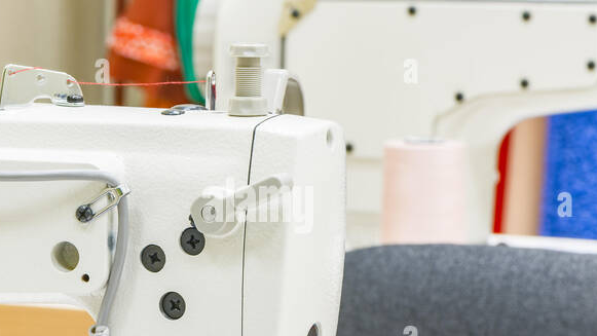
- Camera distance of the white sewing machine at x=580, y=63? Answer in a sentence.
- The camera sees the white sewing machine at x=580, y=63 at a depth of 197 centimeters.
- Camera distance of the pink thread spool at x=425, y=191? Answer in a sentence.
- The camera sees the pink thread spool at x=425, y=191 at a depth of 197 centimeters.
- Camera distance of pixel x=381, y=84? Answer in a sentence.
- The camera sees pixel x=381, y=84 at a depth of 200 centimeters.
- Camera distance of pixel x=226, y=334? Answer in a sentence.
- The camera sees pixel x=226, y=334 at a depth of 128 centimeters.
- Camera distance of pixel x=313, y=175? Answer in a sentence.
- The camera sees pixel x=313, y=175 at a depth of 129 centimeters.
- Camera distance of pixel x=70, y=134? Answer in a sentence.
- The camera sees pixel x=70, y=134 at a depth of 130 centimeters.
